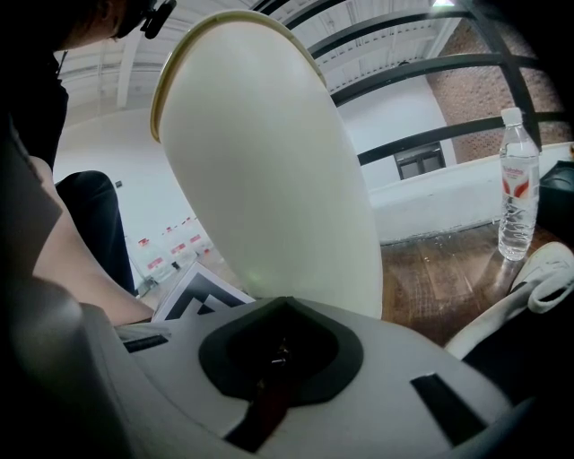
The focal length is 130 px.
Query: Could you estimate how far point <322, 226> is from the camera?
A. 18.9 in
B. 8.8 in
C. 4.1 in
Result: C
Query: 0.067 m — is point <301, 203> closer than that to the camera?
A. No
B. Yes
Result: A
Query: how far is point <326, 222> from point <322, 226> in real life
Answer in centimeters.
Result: 0.5 cm
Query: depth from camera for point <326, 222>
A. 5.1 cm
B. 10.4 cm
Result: B
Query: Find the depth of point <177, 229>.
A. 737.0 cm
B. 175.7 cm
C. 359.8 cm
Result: B
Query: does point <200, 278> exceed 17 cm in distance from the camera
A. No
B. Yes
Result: A
